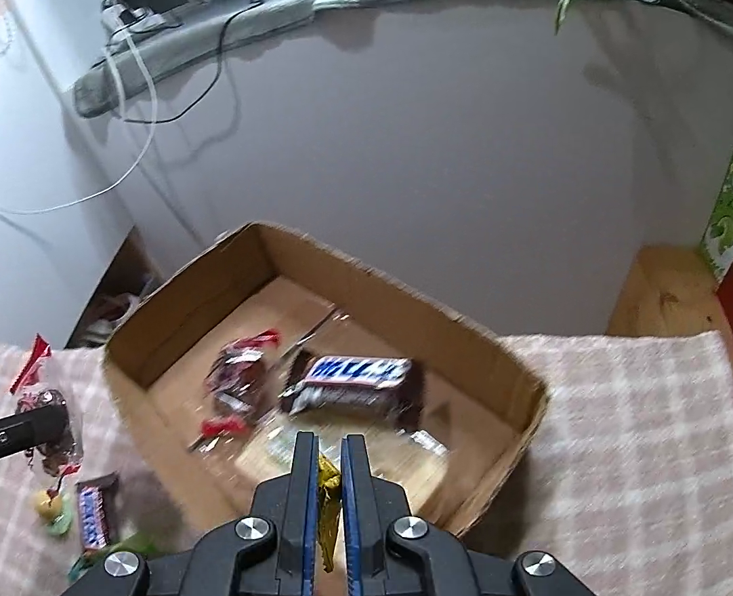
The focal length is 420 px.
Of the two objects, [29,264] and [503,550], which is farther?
[29,264]

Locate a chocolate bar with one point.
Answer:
(355, 379)

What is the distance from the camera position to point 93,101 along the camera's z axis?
0.514 meters

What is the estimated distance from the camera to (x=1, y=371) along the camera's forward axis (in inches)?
13.96

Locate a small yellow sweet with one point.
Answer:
(328,502)

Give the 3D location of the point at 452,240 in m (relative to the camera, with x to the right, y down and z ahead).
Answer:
(0.149, -0.101, 0.714)

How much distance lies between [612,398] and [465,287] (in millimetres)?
559

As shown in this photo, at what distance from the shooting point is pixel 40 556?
0.691 ft

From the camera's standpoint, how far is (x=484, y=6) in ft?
1.361

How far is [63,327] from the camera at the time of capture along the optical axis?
55.3 centimetres

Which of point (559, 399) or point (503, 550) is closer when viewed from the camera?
point (503, 550)

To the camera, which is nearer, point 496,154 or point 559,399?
point 559,399

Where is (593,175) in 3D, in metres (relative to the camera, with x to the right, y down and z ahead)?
(0.362, -0.200, 0.573)

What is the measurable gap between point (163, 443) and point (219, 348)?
0.099 metres

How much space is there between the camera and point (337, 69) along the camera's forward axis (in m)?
0.507

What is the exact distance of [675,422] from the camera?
221 mm

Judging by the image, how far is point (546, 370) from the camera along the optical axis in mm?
268

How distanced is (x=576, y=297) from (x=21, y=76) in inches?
42.89

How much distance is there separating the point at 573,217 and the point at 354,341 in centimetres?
52.4
